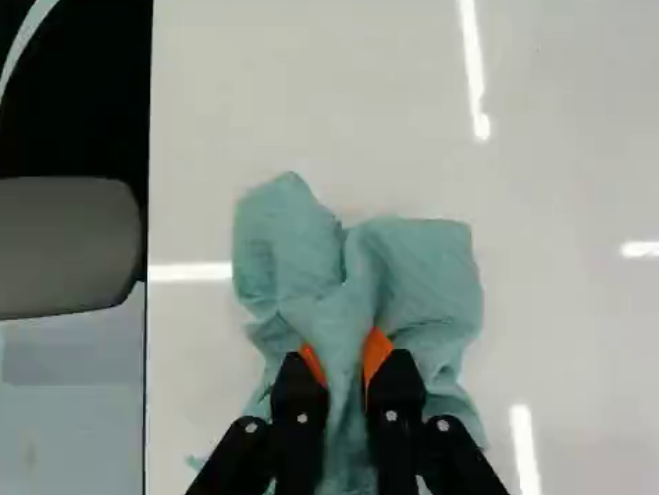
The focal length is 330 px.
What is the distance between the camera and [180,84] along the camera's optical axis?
0.857 ft

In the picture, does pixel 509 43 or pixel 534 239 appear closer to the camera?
pixel 534 239

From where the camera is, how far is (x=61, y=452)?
897 mm

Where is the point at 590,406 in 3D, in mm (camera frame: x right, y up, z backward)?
(163, -99, -189)

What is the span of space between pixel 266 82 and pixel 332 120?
0.057 meters

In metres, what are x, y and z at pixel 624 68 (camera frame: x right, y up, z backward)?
(0.221, 0.134, -0.250)

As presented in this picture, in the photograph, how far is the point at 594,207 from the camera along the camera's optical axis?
223mm

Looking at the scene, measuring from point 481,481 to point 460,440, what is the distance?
0.016 metres

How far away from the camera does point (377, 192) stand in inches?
9.16

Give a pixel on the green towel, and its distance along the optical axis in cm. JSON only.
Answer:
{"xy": [423, 278], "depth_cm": 16.1}

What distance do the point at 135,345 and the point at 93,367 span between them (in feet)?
0.425

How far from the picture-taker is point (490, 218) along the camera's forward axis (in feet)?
0.735

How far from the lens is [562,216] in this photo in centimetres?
22.2

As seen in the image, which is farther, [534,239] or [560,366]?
[534,239]

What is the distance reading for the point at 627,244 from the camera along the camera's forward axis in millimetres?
215

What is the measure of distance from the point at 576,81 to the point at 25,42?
72.6cm

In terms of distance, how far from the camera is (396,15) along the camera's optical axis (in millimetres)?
269

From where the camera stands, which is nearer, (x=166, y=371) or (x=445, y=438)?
(x=445, y=438)

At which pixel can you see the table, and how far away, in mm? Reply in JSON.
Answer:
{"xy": [624, 370], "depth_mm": 194}
